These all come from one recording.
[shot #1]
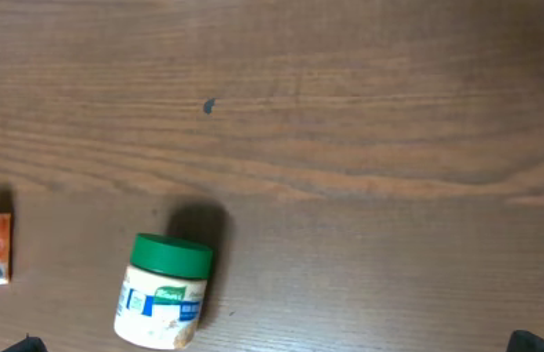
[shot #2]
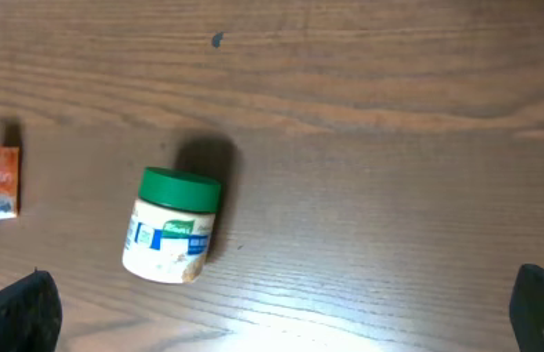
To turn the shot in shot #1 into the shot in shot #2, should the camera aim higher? no
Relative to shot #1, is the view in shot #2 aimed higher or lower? lower
